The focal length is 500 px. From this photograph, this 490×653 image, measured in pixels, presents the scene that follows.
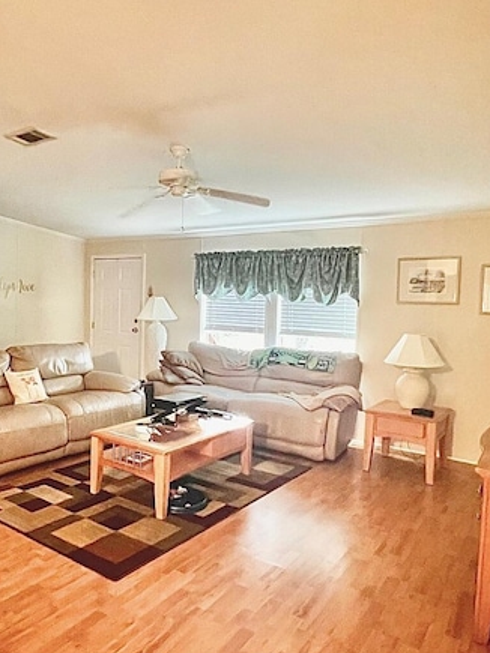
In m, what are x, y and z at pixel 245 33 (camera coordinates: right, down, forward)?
(-0.02, -1.33, 2.29)

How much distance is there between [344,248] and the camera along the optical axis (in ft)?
17.5

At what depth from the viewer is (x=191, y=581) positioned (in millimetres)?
2481

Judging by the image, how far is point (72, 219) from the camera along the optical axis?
19.5 ft

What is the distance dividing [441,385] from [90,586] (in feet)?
12.2

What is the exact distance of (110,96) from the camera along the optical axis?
9.36 ft

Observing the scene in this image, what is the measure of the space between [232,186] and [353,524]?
2833mm

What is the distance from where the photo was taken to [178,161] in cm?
372

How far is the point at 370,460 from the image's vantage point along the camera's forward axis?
4.51 metres

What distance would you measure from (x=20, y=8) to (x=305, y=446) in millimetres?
3927

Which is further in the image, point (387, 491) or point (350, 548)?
point (387, 491)

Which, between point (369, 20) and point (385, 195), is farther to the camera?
point (385, 195)

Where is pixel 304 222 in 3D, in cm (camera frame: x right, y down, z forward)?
(58, -112, 552)

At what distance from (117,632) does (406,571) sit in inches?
61.9

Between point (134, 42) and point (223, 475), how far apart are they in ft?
10.2

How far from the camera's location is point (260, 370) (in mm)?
5651

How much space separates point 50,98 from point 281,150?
1.58 m

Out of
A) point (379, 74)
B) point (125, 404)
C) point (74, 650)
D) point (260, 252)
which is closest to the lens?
point (74, 650)

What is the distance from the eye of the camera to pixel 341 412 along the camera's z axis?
4771 mm

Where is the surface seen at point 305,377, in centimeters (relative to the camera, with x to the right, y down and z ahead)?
(59, 54, 541)

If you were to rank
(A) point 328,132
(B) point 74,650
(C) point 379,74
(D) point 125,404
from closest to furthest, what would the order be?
(B) point 74,650, (C) point 379,74, (A) point 328,132, (D) point 125,404

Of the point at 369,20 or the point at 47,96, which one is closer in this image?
the point at 369,20

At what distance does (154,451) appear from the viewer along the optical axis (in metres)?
3.15
